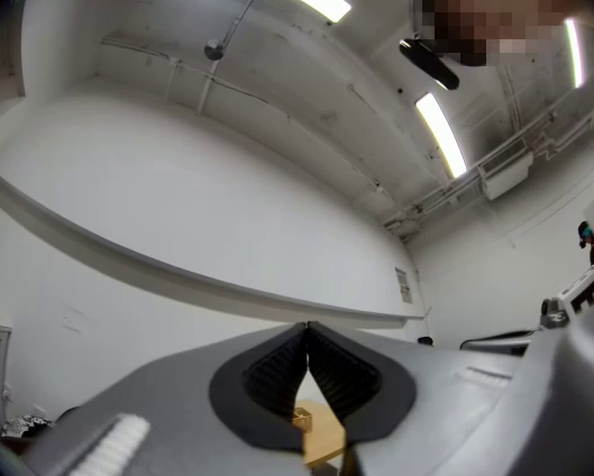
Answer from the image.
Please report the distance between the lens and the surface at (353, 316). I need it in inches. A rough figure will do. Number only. 64
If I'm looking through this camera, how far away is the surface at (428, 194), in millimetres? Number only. 2346
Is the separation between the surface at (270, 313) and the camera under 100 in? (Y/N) Y.
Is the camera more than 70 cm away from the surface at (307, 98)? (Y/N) Y.
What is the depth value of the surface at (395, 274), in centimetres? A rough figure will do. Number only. 229
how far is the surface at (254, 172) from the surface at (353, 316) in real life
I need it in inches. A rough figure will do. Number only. 69
